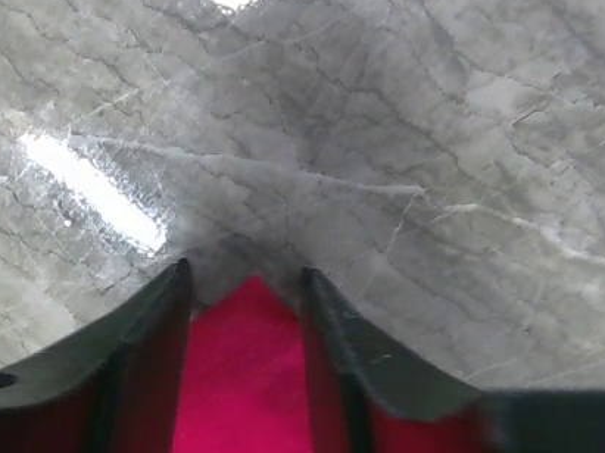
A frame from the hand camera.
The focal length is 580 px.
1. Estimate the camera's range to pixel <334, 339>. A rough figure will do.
Roughly 10 centimetres from the viewpoint.
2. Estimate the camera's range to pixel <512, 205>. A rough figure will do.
Roughly 15 centimetres from the viewpoint.
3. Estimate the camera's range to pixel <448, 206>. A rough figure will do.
Roughly 15 centimetres from the viewpoint.
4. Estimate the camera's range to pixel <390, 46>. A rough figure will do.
Roughly 14 centimetres from the viewpoint.
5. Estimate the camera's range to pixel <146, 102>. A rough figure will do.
Roughly 14 centimetres from the viewpoint.
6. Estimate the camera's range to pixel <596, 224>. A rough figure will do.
Roughly 15 centimetres from the viewpoint.
